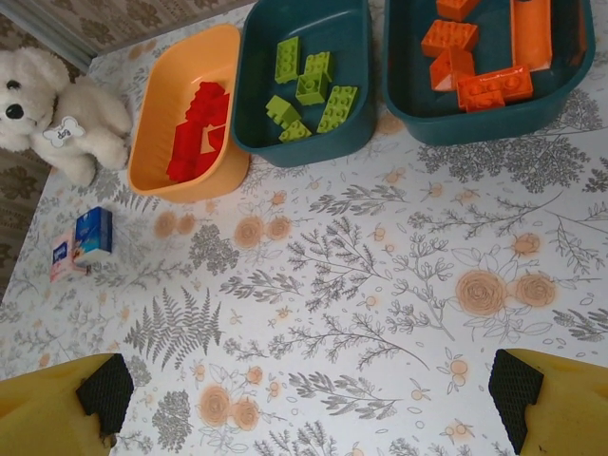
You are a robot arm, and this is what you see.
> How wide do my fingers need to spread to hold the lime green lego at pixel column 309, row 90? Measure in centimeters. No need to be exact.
about 4 cm
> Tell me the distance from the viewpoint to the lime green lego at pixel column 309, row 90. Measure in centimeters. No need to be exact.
about 44 cm
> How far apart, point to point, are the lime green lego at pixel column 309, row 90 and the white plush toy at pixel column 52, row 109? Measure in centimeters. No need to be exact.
about 37 cm
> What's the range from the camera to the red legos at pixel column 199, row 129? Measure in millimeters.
about 524 mm
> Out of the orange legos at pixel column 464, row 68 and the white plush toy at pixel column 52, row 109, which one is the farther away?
the white plush toy
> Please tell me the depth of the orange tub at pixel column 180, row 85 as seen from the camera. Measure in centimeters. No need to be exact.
about 56 cm
